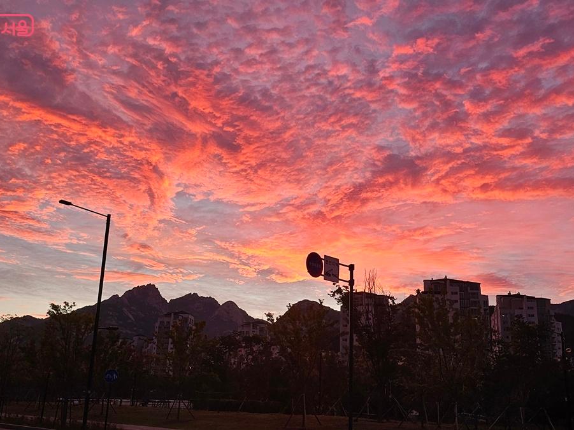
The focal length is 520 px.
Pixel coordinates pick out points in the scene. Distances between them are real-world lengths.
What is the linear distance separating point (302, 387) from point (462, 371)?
13.5 metres

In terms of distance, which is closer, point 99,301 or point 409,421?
point 99,301

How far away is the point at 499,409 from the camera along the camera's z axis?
5172 centimetres

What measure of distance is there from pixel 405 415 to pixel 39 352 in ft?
103

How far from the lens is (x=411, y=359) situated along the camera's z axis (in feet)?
170

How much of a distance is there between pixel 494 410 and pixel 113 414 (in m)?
39.0

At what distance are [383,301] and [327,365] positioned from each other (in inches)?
946

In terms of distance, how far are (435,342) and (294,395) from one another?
1412 centimetres

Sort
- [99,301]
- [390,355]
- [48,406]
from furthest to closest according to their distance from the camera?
[48,406] → [390,355] → [99,301]

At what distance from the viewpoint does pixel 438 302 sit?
40667mm

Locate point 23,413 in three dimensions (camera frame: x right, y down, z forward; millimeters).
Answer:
(-27144, 20621, 54310)

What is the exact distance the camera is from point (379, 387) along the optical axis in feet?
170

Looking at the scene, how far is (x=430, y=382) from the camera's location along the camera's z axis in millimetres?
38211

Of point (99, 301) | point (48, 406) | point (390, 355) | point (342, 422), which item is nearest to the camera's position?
point (99, 301)

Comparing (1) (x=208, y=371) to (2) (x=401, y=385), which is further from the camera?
(1) (x=208, y=371)

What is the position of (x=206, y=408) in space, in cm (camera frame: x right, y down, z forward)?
(-996, 2396, 6414)

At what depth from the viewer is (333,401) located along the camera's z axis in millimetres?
68546

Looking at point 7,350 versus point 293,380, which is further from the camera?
point 7,350

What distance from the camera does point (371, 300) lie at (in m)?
61.3

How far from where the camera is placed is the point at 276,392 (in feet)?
236

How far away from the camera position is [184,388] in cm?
5240

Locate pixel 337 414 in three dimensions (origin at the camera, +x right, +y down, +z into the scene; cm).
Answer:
(645, 2548, 6541)

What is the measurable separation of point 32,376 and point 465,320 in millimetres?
39218
